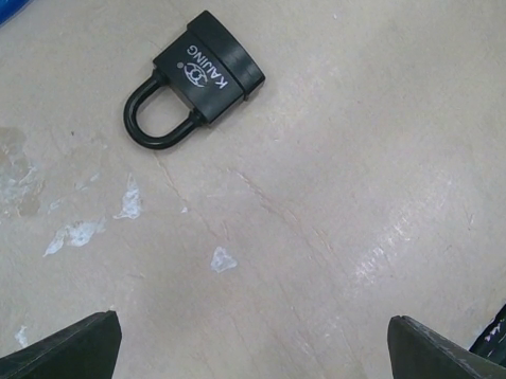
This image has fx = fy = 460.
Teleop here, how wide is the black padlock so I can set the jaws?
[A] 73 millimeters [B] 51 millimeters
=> [B]
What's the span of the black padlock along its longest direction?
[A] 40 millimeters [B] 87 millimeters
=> [B]
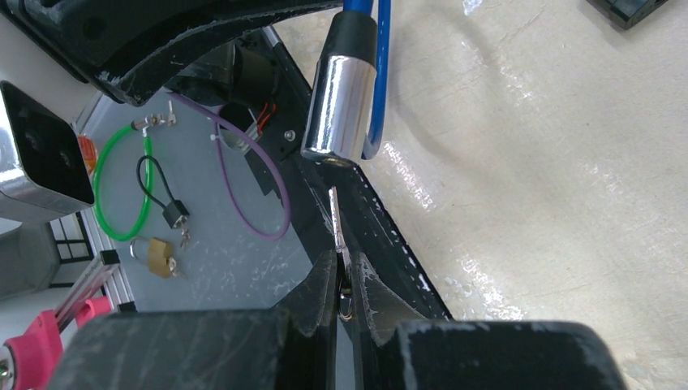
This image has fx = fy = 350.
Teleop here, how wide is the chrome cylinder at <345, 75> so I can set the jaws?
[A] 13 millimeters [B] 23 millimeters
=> [B]
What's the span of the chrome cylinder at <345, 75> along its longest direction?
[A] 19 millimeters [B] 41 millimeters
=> [B]
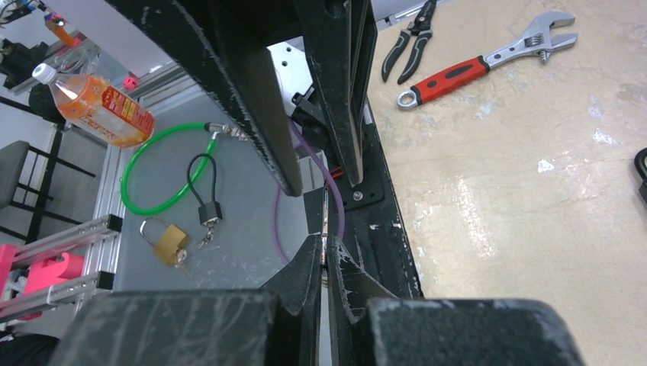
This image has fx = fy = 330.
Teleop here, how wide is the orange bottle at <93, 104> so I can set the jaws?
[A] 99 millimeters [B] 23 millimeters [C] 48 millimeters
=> [A]
